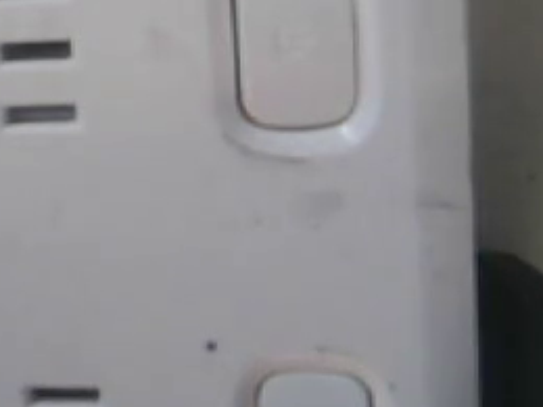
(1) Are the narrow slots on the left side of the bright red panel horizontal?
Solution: The slots are horizontal, but the panel is white or pale grey rather than bright red.
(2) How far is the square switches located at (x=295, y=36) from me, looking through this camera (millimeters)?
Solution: 86 mm
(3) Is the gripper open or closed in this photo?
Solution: Cannot be determined; no gripper is visible.
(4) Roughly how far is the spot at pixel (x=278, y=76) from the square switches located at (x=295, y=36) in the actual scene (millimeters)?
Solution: 4 mm
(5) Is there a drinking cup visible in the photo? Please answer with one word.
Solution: No
